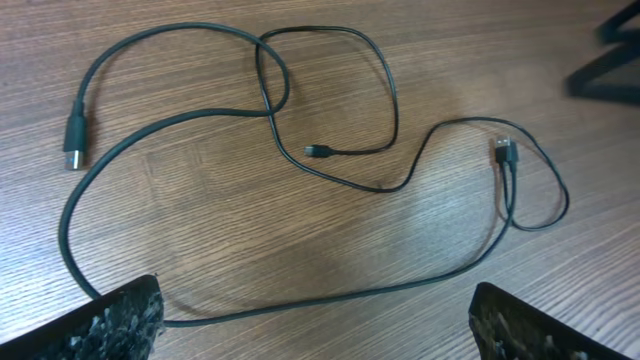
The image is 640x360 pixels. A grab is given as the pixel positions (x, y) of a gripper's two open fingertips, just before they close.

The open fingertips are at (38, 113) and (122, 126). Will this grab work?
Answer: Yes

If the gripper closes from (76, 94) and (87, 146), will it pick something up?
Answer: No

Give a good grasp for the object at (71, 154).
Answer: [[49, 112], [113, 127]]

